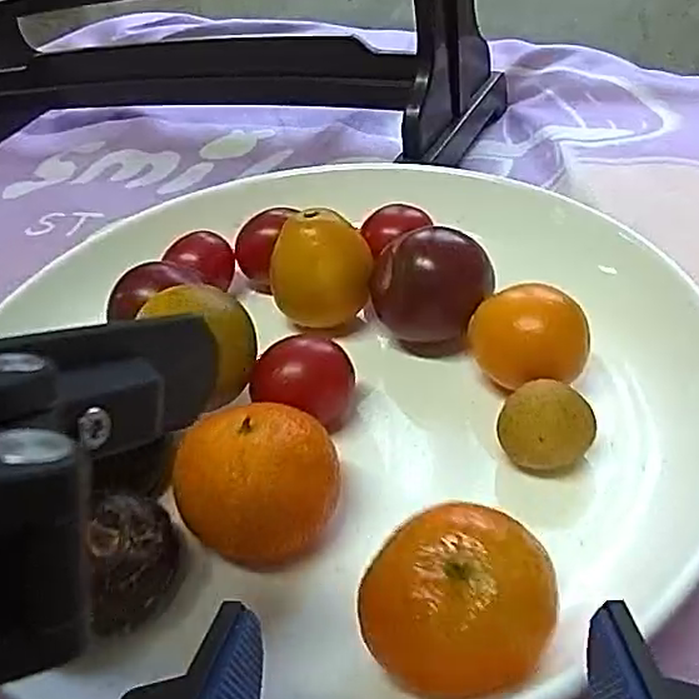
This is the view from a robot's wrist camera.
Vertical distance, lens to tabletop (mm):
174
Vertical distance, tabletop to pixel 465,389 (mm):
0
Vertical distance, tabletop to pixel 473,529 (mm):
39
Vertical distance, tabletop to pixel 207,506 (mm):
28
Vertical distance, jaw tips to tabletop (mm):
55
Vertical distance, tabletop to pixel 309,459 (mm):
33
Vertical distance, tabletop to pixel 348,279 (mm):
24
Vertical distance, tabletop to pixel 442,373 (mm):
0
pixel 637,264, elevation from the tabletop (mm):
19
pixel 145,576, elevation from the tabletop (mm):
24
